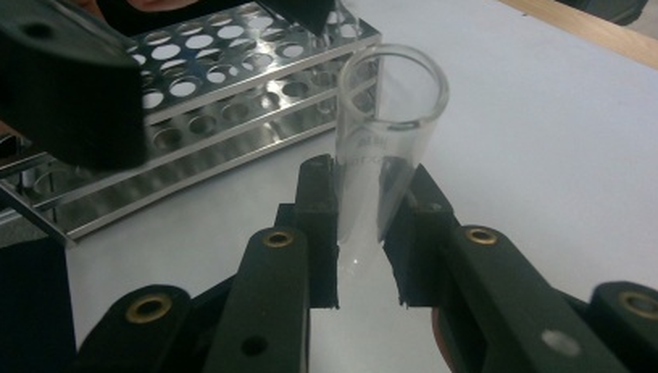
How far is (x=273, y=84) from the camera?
254 mm

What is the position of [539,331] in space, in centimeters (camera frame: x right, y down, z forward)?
(3.0, 2.1, 5.0)

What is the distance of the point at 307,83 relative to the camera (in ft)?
0.84

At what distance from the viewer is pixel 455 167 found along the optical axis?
25.4 cm

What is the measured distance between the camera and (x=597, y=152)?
0.26 metres

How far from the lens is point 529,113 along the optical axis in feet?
0.95

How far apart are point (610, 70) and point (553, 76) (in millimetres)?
56

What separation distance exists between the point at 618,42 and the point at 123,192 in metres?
0.51

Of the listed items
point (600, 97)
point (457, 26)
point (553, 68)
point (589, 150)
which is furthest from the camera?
point (457, 26)

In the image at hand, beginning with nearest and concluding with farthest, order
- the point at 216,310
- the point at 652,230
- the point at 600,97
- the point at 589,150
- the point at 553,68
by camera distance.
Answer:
the point at 216,310
the point at 652,230
the point at 589,150
the point at 600,97
the point at 553,68

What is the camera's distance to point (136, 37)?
25.3 centimetres

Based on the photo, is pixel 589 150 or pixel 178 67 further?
pixel 589 150

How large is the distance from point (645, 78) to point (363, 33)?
0.891 feet

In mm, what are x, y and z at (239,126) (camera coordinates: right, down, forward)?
(-60, -40, 236)

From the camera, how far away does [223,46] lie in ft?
0.79

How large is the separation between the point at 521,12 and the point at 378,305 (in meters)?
0.39

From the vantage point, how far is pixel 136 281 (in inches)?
8.28

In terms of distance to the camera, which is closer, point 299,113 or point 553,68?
point 299,113

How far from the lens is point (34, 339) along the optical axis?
0.21m

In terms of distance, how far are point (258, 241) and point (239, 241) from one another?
6.22 inches

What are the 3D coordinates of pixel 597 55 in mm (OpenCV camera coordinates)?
(264, -128, 339)

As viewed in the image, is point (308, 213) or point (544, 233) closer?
point (308, 213)

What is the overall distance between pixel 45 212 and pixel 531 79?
15.31 inches
